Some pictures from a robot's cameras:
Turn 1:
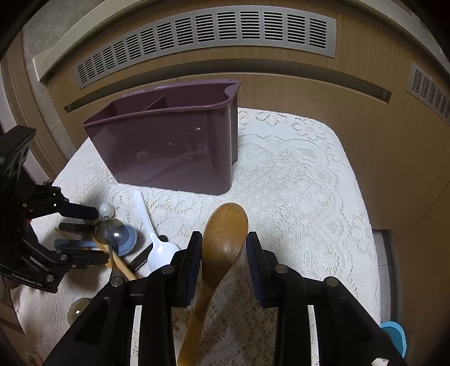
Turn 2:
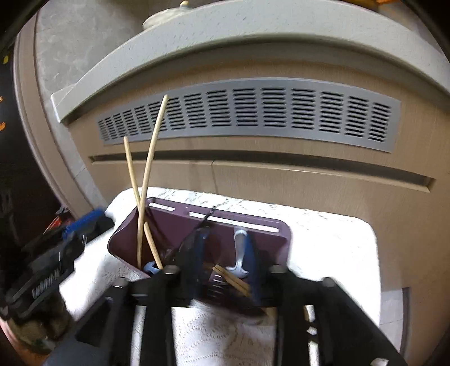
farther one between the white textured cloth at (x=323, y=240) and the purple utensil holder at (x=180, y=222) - the white textured cloth
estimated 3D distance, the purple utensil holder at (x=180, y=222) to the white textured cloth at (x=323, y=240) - 215mm
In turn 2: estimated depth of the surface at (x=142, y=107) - 254mm
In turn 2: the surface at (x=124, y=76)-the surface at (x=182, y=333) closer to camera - the surface at (x=182, y=333)
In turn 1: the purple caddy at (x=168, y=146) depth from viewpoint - 157mm
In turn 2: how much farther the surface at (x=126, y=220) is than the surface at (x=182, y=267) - 99mm
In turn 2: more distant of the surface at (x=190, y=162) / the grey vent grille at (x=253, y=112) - the surface at (x=190, y=162)
